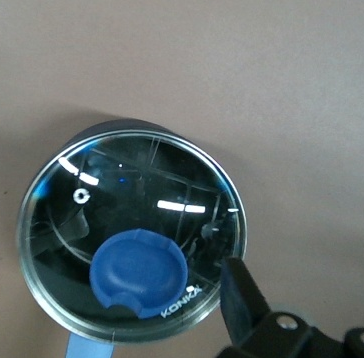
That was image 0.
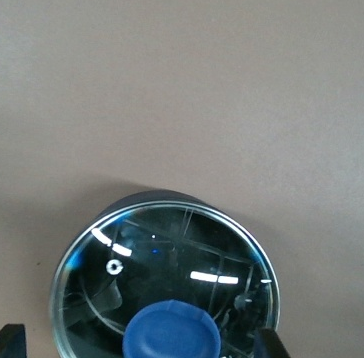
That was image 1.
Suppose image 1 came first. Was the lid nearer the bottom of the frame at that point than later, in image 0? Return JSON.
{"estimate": "yes"}

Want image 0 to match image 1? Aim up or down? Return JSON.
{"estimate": "up"}

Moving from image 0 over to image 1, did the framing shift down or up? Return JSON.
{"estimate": "up"}

